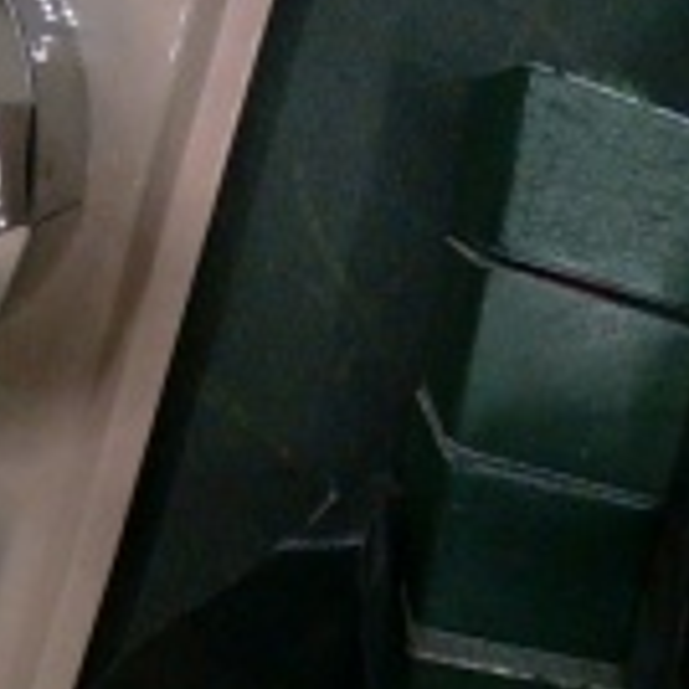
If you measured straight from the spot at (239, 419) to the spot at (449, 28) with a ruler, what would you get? Approximately 6.3 cm
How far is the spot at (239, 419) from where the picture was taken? Approximately 14.9 cm
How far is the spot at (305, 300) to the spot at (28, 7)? Approximately 5.3 cm
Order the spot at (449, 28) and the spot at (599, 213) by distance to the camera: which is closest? The spot at (599, 213)
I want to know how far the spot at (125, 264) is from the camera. Approximately 14.4 cm
